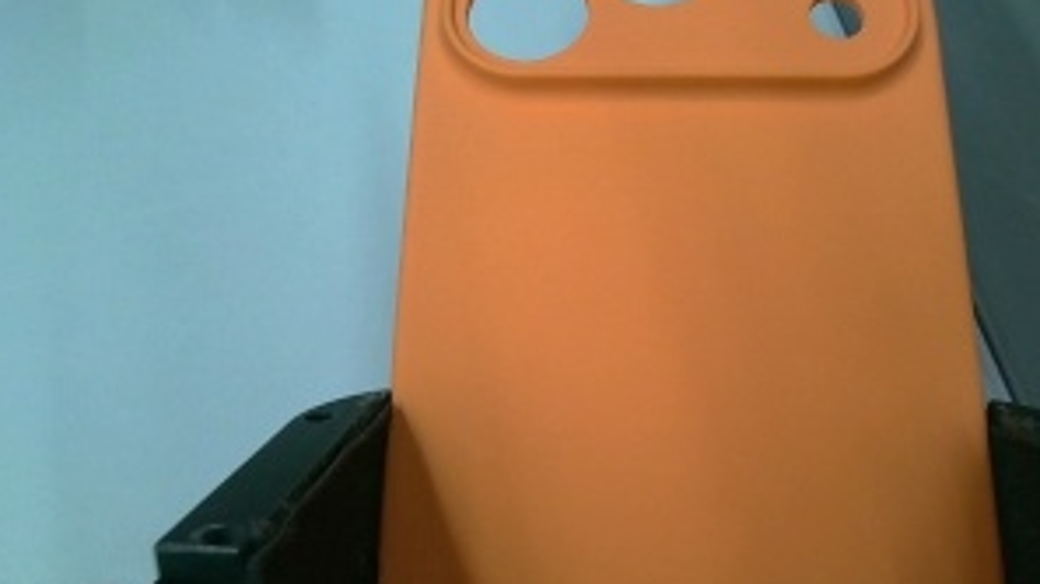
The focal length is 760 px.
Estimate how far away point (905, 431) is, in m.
0.081
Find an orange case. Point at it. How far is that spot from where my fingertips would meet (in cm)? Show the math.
Where the fingertips would meet: at (669, 425), depth ≈ 11.2 cm
Orange case: at (695, 561), depth ≈ 7.8 cm
Forward = object depth - fingertip depth = 7.8 - 11.2 = -3.4 cm
Right of the fingertips ≈ 0.0 cm
Down from the fingertips ≈ 1.2 cm
Straight-line distance = √(forward² + right² + down²) = √((-3.4)² + 0.0² + 1.2²) = 3.6 cm
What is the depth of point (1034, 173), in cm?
17.6
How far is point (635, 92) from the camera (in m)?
0.091
